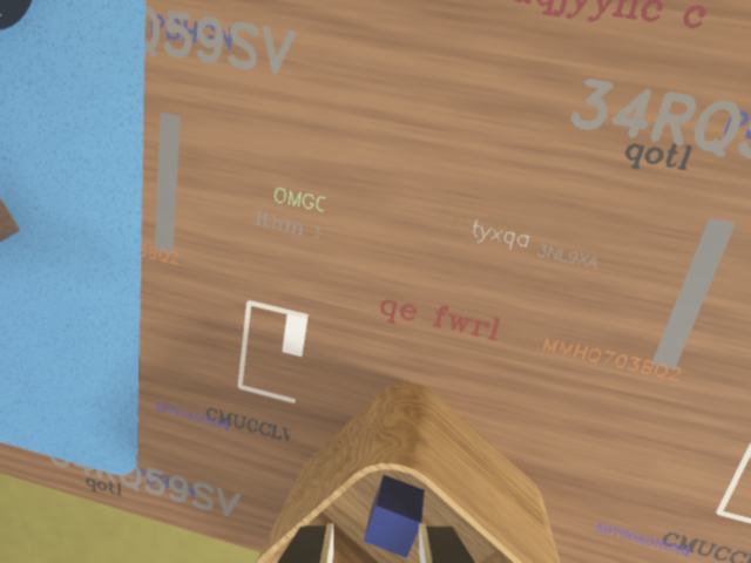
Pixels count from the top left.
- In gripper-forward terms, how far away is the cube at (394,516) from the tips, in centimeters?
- About 8.2 centimeters
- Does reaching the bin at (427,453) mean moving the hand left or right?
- Right
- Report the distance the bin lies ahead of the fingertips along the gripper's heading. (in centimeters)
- About 4.8 centimeters
